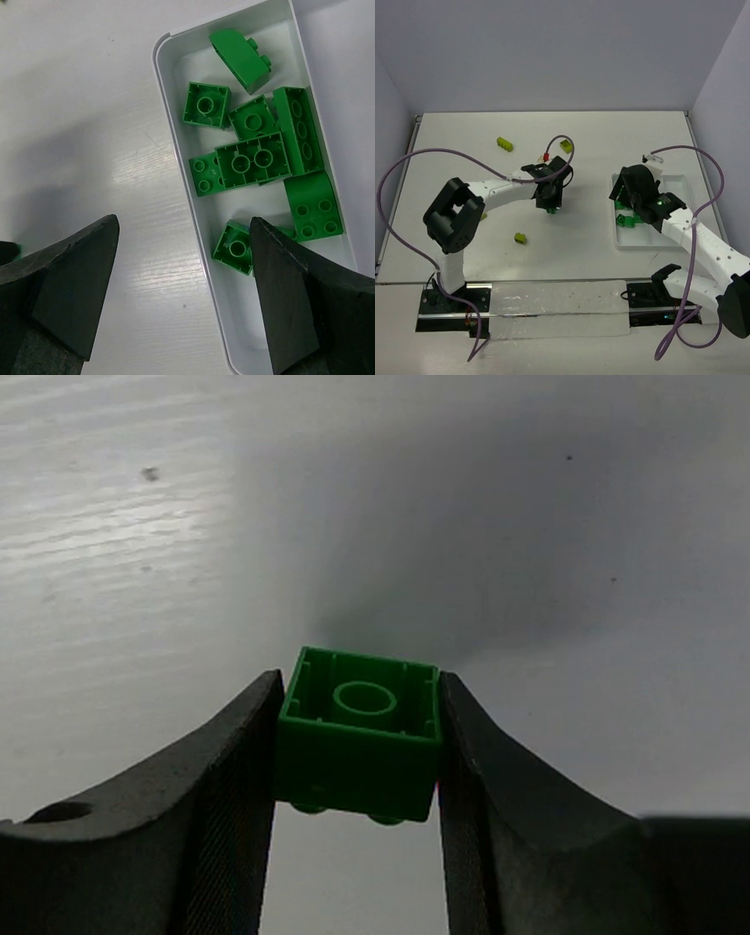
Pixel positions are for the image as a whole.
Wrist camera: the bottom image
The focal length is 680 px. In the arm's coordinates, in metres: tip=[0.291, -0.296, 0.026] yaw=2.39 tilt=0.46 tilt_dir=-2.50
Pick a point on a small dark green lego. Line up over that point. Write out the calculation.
Small dark green lego: at (359, 734)
Where the gripper would land: (358, 683)
Gap right in the image ≈ -0.001 m
Gap up in the image ≈ 0.009 m, ignoring height (the point only appears below the landing spot because of the viewpoint)
Image right, in the arm's axes = (cos(yaw), sin(yaw)) = (cos(2.39), sin(2.39)) = (-0.731, 0.683)
Image up, in the arm's axes = (-sin(yaw), cos(yaw)) = (-0.683, -0.731)
Move = gap right × image right + gap up × image up = -0.001 × (-0.731, 0.683) + 0.009 × (-0.683, -0.731) = (-0.005, -0.007) m
Target = tip + move = (0.291, -0.296) + (-0.005, -0.007) = (0.286, -0.303) m
Distance to move = √((-0.005)² + (-0.007)²) = 0.009 m
Lined up to begin with (within 0.02 m)? 0.009 < 0.02, so yes
